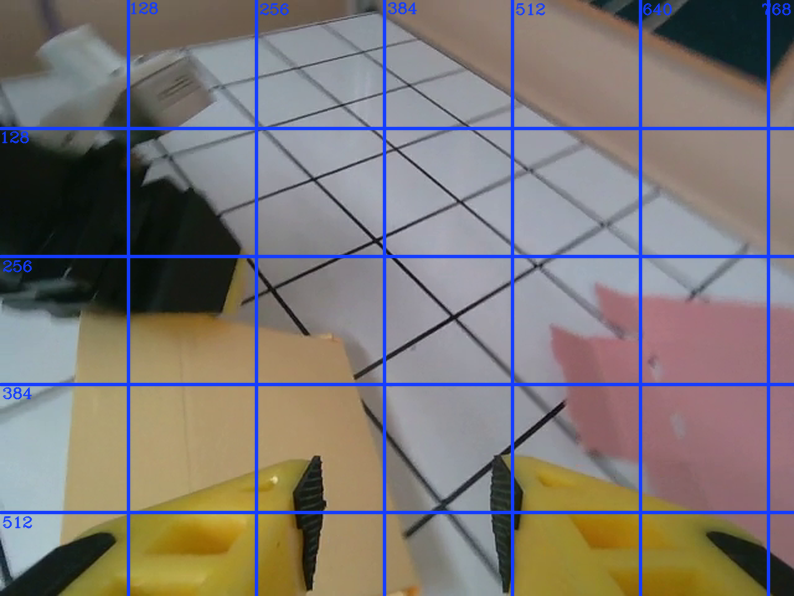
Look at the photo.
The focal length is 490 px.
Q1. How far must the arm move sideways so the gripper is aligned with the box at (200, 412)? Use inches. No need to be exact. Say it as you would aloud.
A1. left four inches

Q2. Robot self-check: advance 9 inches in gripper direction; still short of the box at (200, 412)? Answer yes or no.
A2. no

